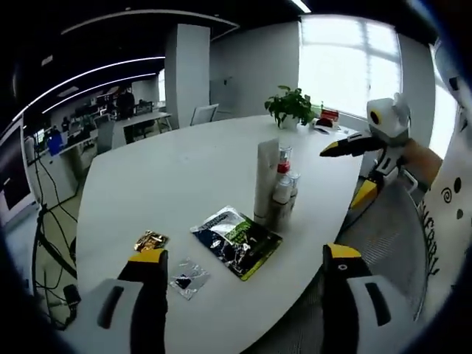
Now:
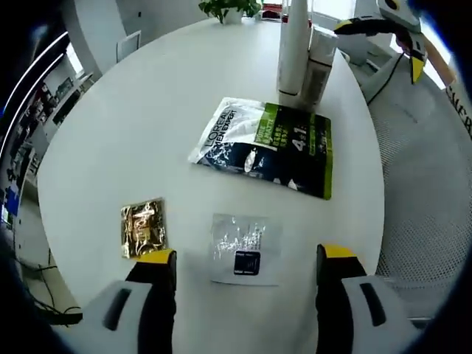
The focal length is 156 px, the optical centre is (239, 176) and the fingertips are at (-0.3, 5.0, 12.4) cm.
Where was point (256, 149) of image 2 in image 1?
[222, 239]
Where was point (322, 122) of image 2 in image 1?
[275, 239]
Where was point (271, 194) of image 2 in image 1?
[214, 262]
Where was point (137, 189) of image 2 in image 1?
[156, 226]
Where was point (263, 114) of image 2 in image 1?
[240, 224]
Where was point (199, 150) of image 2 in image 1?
[197, 227]
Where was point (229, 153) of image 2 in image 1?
[208, 236]
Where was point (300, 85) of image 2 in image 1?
[264, 213]
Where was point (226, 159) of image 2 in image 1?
[205, 237]
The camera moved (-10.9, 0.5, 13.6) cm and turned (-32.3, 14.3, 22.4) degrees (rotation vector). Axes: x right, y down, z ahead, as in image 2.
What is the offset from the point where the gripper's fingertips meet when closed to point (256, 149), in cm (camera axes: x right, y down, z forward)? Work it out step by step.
Same point in image 1: (222, 239)
Lens distortion: small
Without the rotation = (222, 239) rotated by (32.3, -14.3, -22.4) degrees = (192, 160)
Parallax in x = 192 - 256 = -64 px
Pixels from centre = 192 - 239 = -47 px
Depth = (focal length · move right - pixels from centre · move ahead) / parallax = (156 · (-10.9) - (-47) · 13.6) / (-64) = (-1700.4 - (-639.2)) / (-64) = -1061.2 / (-64) = 16.6 cm
Right of the camera = (x - centre x) · depth / focal length = (256 - 239) · 16.6 / 156 = 1.8 cm
Down from the camera = (y - centre y) · depth / focal length = (149 - 176) · 16.6 / 156 = -2.9 cm
From the fingertips = (right, down, depth) - fingertips = (1.8, -2.9, 16.6) - (-0.3, 5.0, 12.4) = (2.1, -7.9, 4.2) cm
Between the fingers? no
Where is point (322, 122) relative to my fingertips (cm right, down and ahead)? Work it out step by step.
Same point in image 1: (275, 239)
Lens distortion: too large to triangulate
Depth ≈ 18.3 cm
Right of the camera ≈ 11.4 cm
Down from the camera ≈ -7.5 cm
From the fingertips = (right, down, depth) - fingertips = (11.4, -7.5, 18.3) - (-0.3, 5.0, 12.4) = (11.7, -12.5, 5.9) cm
Between the fingers? no
